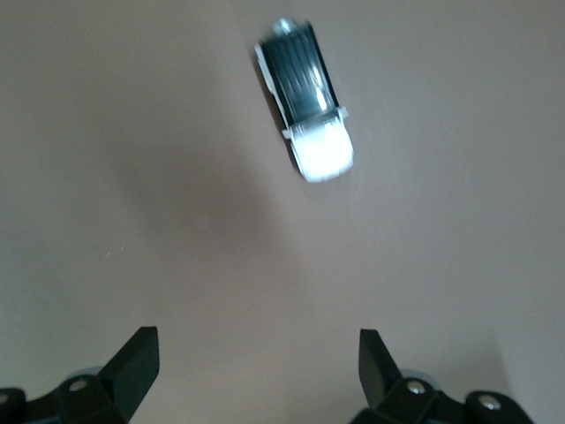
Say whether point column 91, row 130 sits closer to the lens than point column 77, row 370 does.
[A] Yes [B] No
[A]
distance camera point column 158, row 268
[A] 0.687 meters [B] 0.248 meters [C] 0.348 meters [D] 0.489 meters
[C]
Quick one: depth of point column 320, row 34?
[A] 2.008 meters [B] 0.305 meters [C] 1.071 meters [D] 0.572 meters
[B]
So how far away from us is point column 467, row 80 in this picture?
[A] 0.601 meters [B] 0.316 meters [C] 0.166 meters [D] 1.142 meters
[B]
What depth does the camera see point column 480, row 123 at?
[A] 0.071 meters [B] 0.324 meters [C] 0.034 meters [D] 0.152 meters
[B]
